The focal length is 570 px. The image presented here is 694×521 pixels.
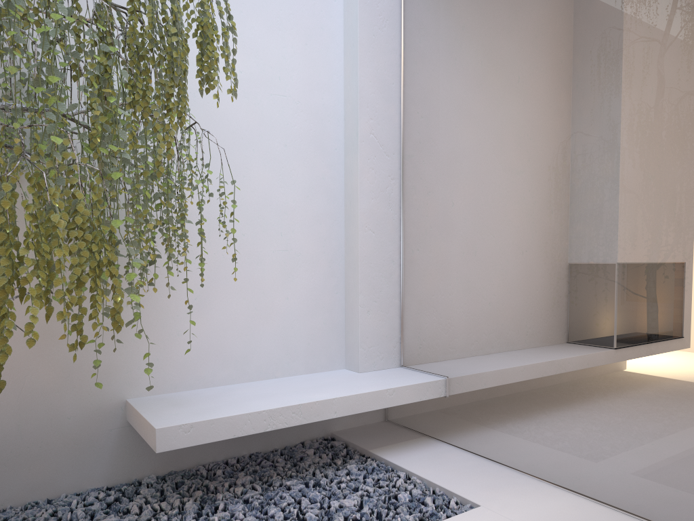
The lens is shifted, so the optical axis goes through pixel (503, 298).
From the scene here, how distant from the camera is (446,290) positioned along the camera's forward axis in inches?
128

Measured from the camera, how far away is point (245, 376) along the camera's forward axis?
319 cm

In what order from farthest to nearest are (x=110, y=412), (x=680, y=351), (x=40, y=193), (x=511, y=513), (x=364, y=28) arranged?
(x=364, y=28)
(x=110, y=412)
(x=511, y=513)
(x=680, y=351)
(x=40, y=193)

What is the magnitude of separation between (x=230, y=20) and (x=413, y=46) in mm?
1547

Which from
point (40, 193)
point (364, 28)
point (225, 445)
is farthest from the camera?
point (364, 28)

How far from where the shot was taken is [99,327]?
8.96 ft

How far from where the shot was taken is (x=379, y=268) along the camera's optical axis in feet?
11.5

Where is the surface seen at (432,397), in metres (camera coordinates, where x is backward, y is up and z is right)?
(-3.23, -0.55, -0.42)

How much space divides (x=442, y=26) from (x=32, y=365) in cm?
261

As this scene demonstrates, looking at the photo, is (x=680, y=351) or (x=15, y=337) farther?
(x=15, y=337)

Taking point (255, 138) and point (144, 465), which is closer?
point (144, 465)

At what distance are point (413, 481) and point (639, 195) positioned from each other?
1710 millimetres

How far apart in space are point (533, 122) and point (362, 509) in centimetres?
192

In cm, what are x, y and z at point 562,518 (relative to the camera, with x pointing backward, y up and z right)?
(-234, -90, 24)

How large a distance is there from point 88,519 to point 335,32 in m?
2.83

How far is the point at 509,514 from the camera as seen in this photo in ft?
7.80

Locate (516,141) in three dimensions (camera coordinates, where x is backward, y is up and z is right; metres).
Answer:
(-2.79, 0.77, 0.03)

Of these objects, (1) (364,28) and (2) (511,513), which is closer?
(2) (511,513)

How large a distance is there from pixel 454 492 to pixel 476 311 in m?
0.94

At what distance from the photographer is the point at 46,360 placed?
102 inches

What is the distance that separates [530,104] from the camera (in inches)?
107

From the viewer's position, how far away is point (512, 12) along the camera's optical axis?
279 centimetres

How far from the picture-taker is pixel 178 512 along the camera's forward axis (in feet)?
8.12
